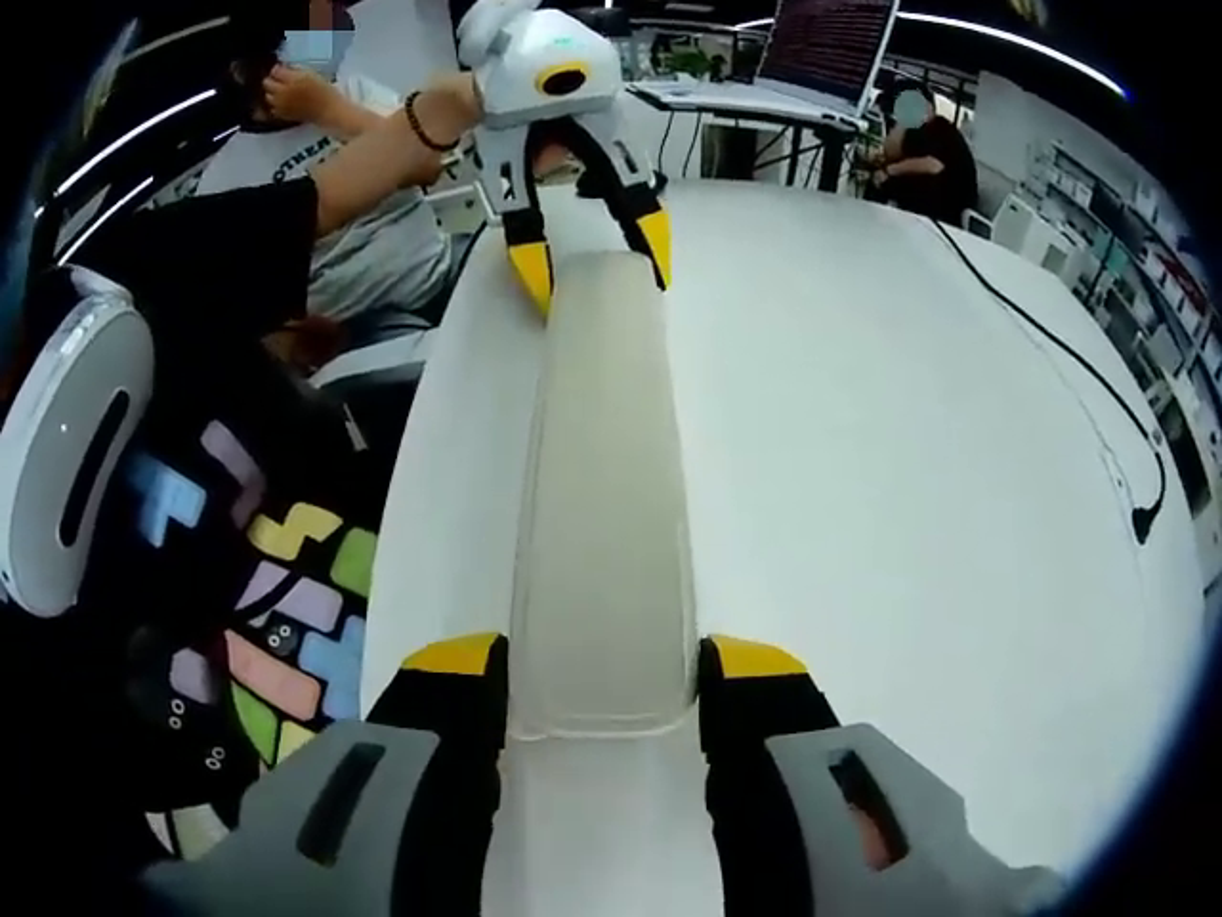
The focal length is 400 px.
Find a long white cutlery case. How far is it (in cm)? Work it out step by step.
Position in the image: (608, 526)
Endpoints: (526, 494), (684, 494)
Size in pixels = 684 - 526 = 158 px
Physical size ~ 5.3 cm
Distance from the camera = focal length * physical size / size in pixels = 400 * 5.3 / 158 = 13.4 cm
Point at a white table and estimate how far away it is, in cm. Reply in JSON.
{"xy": [917, 478], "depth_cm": 15.9}
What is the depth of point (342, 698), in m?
0.142
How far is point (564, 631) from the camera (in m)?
0.108
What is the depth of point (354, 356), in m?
0.373
